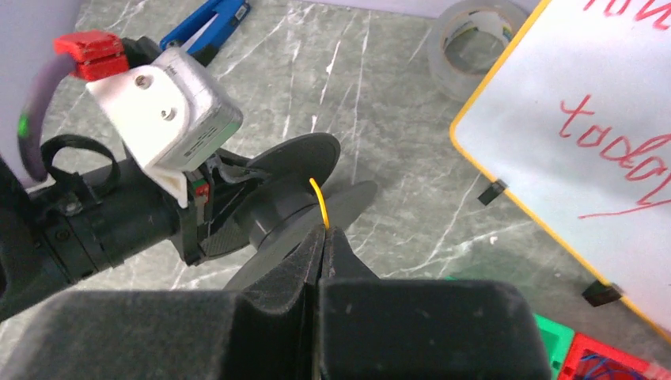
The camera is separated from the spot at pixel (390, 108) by 44.9 cm.
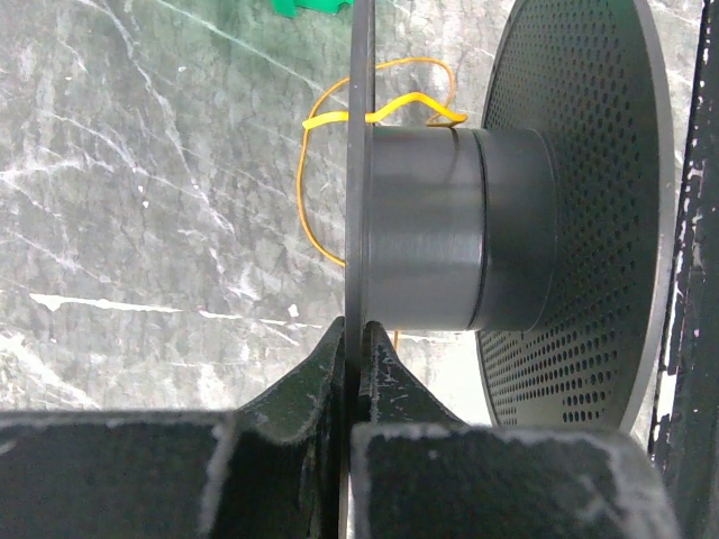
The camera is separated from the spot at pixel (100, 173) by 33.2 cm.
